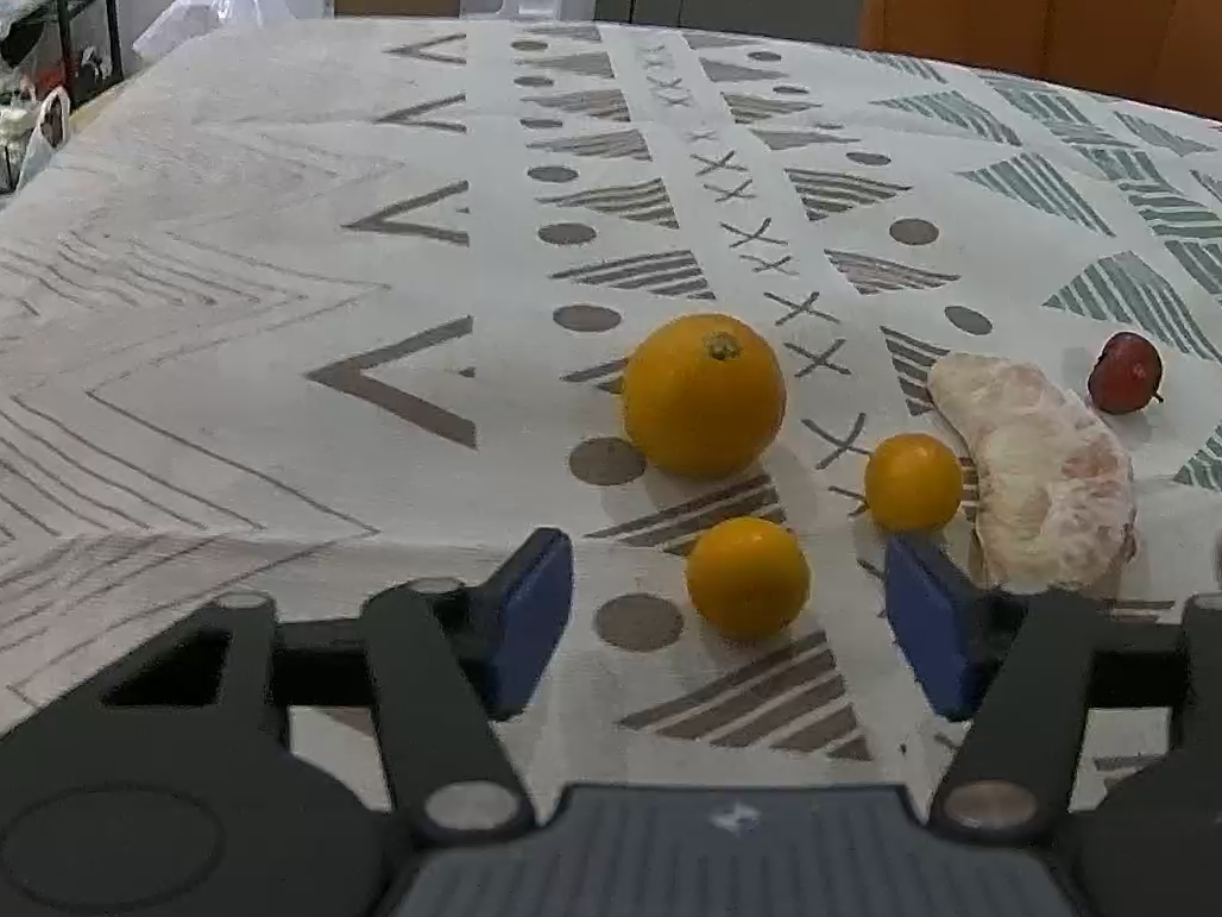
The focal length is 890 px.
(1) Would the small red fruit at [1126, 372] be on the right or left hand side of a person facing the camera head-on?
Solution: left
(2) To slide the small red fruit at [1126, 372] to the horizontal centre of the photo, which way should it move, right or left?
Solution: left
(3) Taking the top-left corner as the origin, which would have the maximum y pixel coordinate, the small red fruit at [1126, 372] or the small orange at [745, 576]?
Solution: the small orange
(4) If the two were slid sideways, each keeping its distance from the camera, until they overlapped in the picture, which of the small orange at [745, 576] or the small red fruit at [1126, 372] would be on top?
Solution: the small orange
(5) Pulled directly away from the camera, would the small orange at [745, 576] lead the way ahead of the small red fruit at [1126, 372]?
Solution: no
